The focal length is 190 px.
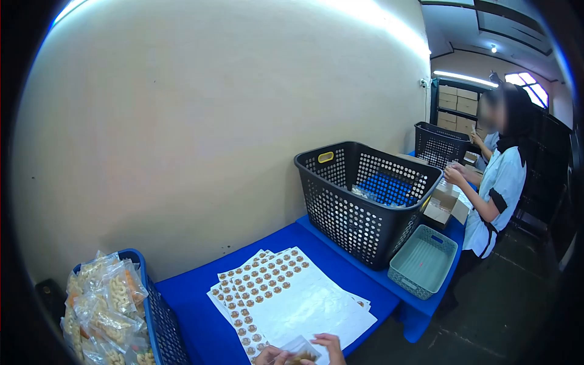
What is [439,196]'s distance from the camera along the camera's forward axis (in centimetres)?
89.8

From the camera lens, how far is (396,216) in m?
0.47

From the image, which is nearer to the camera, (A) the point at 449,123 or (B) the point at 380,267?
(B) the point at 380,267

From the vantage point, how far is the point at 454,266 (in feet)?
1.66

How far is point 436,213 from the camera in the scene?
704mm

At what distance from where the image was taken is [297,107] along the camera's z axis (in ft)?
2.45

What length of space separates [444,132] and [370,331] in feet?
5.82

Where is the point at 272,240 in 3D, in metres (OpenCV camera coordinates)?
(-0.113, 0.305, 0.850)

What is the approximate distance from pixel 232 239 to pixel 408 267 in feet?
2.50

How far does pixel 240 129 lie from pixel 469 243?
1123 millimetres

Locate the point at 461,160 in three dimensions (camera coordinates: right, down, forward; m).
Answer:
(1.335, -0.128, 1.068)

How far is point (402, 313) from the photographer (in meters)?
0.48

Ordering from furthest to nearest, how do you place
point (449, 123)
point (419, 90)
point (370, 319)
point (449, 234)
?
point (449, 123) > point (419, 90) > point (449, 234) > point (370, 319)

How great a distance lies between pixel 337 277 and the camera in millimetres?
636

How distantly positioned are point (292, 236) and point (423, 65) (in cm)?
213.2

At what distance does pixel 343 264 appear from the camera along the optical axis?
67.7 cm

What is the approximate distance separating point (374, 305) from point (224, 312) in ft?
1.74

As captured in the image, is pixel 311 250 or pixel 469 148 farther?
pixel 469 148

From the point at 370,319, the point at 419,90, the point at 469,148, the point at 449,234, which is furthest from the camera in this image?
the point at 419,90

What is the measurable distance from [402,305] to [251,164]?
80.5 cm

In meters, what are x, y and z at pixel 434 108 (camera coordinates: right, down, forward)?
(1.780, -0.886, 1.813)

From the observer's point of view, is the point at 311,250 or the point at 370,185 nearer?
the point at 311,250

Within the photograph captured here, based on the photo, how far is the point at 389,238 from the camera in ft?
1.69
